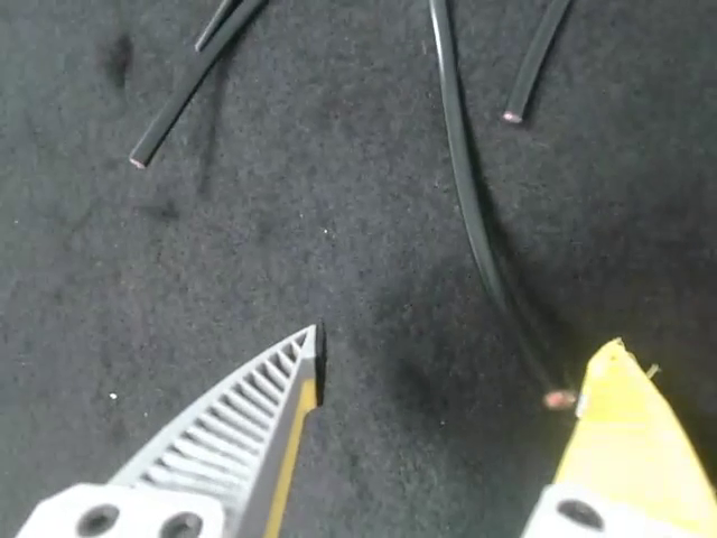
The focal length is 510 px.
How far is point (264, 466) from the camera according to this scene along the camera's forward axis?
0.086 meters

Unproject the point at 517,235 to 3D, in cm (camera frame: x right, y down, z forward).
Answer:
(4.6, -0.7, 13.6)

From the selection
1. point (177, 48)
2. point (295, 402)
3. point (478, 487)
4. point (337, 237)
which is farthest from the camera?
point (177, 48)

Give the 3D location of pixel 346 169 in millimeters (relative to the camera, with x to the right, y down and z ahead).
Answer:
(0, -28, 154)

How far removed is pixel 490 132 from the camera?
0.464 feet

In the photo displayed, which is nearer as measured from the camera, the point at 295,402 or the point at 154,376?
the point at 295,402

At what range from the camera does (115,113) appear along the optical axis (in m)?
0.186

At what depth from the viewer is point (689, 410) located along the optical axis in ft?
0.391

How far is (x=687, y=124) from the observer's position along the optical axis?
126mm

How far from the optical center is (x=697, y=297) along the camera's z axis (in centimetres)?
12.1

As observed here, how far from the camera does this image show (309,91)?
0.529 feet

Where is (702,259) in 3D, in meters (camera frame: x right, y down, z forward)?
(0.085, -0.001, 0.122)

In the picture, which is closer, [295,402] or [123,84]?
[295,402]

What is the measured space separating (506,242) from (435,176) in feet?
0.090

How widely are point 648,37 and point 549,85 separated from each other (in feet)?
0.086

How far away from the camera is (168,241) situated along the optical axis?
0.173 m

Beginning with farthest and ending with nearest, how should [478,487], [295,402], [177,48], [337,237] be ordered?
[177,48]
[337,237]
[478,487]
[295,402]

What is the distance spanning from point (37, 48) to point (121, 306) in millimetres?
113

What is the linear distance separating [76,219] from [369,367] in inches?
4.79

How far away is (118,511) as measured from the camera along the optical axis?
7.3 centimetres

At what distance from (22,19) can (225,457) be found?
8.32 inches

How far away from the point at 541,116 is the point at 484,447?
0.089m
